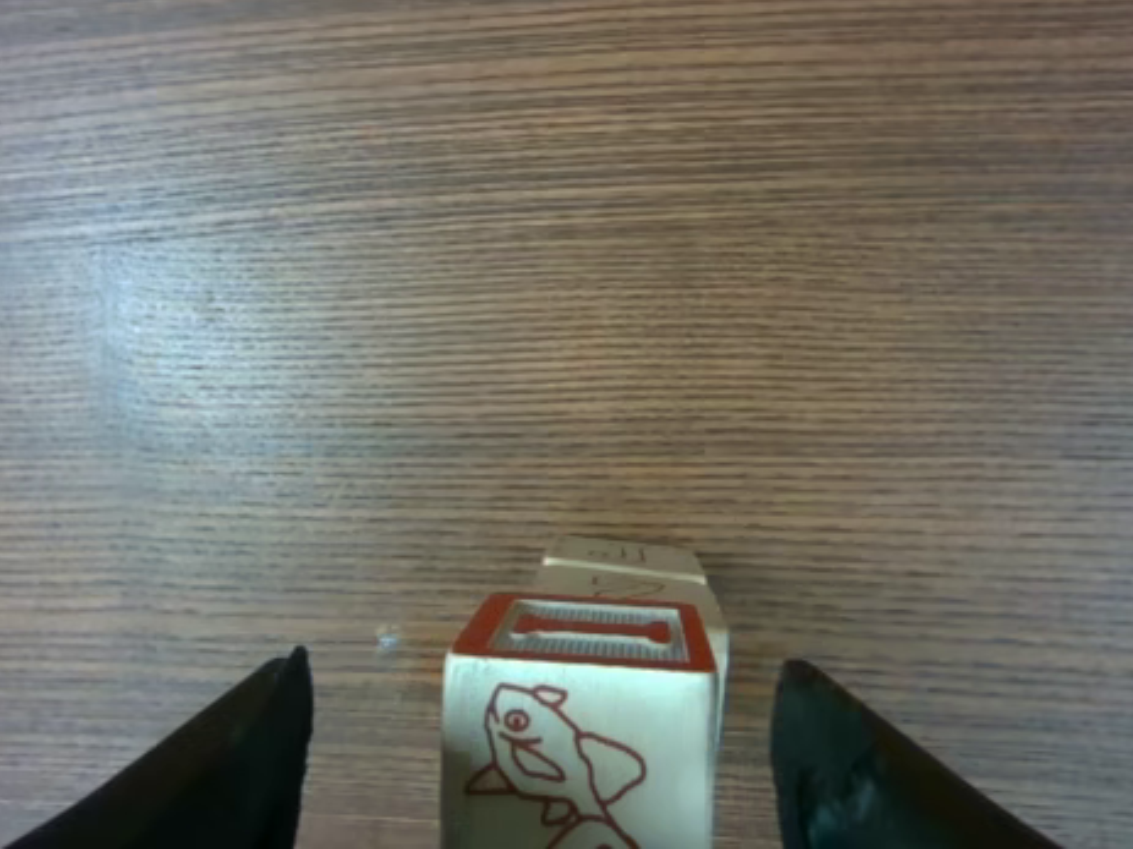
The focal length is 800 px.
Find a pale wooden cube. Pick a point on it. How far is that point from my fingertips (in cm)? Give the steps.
Where the fingertips would meet: pixel (538, 698), depth ≈ 9.5 cm
Pale wooden cube: pixel (578, 722), depth ≈ 8.5 cm
Ahead = object depth − fingertip depth = 8.5 − 9.5 = -1.0 cm
Right of the fingertips ≈ 0.4 cm
Down from the fingertips ≈ -0.1 cm
Distance = √(ahead² + right² + down²) = √((-1.0)² + 0.4² + (-0.1)²) = 1.1 cm
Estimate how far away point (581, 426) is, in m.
0.176
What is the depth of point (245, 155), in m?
0.184
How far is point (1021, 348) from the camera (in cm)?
16.7
